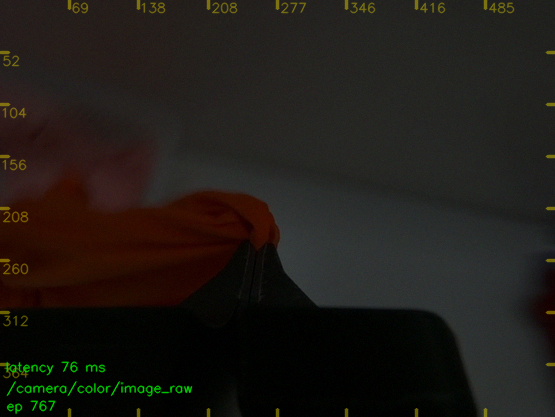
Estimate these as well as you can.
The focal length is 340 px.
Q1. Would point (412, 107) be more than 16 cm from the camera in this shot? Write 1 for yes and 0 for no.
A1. 1

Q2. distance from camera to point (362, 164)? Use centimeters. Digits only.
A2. 51.5

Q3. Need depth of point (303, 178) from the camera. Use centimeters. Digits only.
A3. 52.7

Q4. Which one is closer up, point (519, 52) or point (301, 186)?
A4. point (519, 52)

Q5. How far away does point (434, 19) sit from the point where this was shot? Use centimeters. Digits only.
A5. 28.1

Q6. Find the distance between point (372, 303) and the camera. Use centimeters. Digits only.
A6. 49.3

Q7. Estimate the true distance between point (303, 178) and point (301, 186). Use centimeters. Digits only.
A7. 1.4

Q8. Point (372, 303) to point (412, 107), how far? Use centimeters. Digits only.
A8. 27.4

